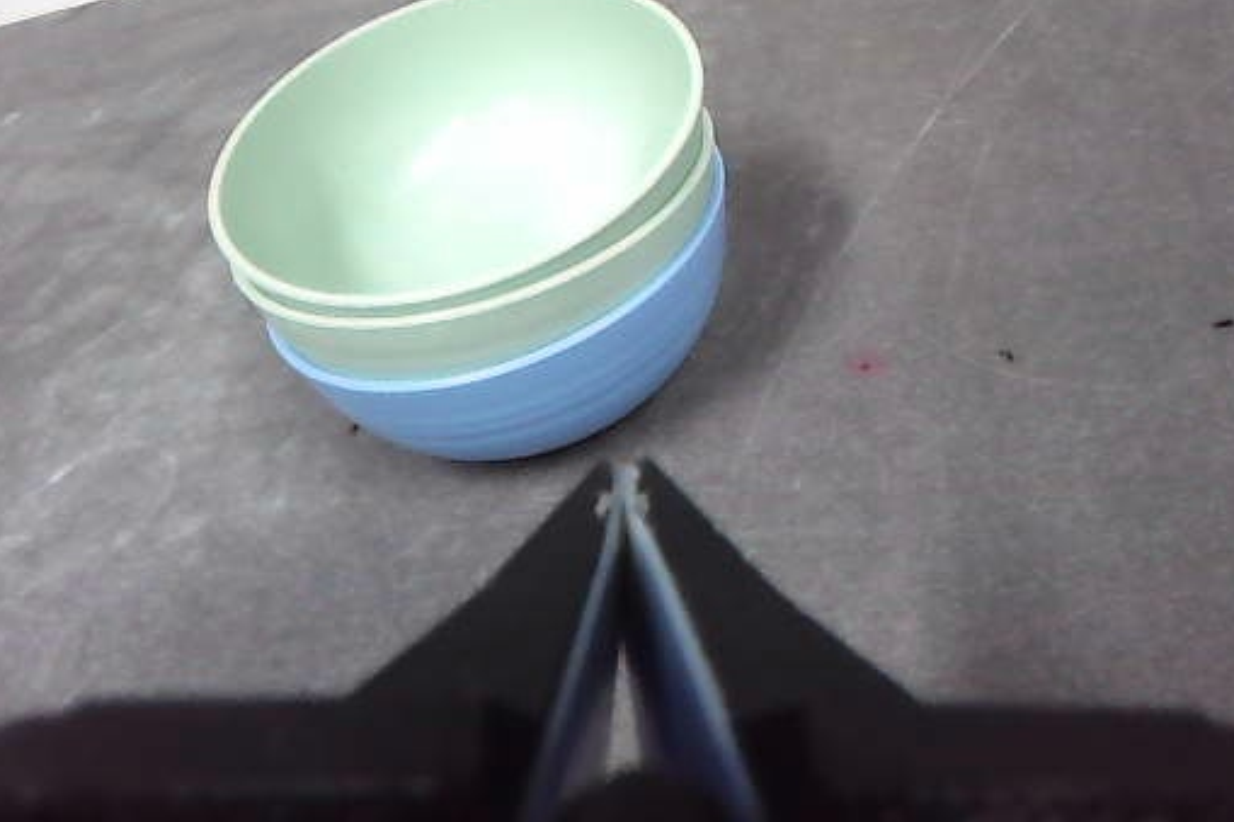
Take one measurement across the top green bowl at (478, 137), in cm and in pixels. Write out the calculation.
Actual span ~ 13.1 cm
Edge pixels: (212, 220), (699, 72)
Span in the image = sqrt((699 - 212)**2 + (220 - 72)**2) = 509 px
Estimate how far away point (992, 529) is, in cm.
25.1
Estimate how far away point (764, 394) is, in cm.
30.6
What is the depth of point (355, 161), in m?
0.340
